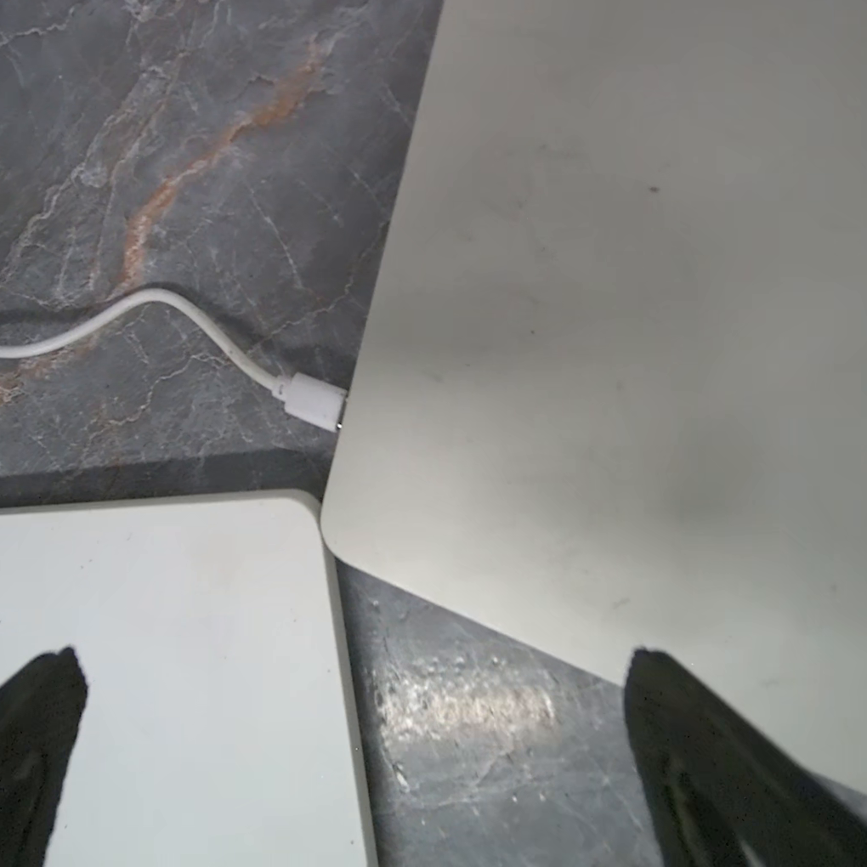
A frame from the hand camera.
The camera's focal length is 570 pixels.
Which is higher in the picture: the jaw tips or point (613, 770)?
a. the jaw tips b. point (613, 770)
a
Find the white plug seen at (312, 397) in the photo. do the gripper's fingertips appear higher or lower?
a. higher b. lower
b
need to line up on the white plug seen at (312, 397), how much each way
Left by 0.013 meters, up by 0.011 meters
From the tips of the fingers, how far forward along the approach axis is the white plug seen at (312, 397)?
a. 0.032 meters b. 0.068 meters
b
